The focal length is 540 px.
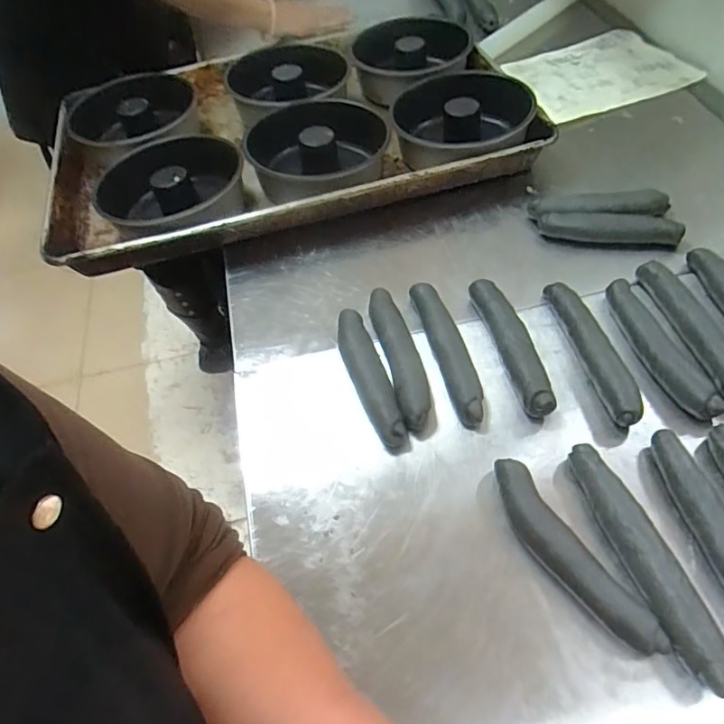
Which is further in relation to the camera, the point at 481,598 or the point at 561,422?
the point at 561,422

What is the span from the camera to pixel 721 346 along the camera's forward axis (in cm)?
46.4

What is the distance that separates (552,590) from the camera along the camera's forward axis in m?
0.368

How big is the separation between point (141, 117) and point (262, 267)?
1.108ft

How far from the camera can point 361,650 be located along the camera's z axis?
355 millimetres

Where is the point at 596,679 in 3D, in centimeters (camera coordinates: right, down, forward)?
(15.1, 20.5, 33.6)

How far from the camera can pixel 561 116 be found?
0.732m

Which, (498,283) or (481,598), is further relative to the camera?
(498,283)

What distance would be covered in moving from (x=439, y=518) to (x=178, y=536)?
21.2cm

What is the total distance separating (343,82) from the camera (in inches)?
29.06

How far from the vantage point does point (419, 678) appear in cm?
34.5

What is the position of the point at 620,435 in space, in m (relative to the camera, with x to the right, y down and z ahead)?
(0.217, 0.062, 0.443)

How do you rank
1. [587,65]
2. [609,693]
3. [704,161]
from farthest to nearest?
[587,65] → [704,161] → [609,693]

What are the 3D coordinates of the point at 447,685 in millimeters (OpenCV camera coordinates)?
(56, 212, 341)

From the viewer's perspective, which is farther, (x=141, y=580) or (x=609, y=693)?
(x=609, y=693)

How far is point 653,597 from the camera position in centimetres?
34.7

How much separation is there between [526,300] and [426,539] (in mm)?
263

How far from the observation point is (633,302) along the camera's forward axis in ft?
1.612

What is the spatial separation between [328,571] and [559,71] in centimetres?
78.1

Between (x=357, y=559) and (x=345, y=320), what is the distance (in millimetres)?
221

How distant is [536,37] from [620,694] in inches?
36.05

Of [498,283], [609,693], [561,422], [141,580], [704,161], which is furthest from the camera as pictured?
[704,161]

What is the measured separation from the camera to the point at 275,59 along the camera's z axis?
0.773 meters
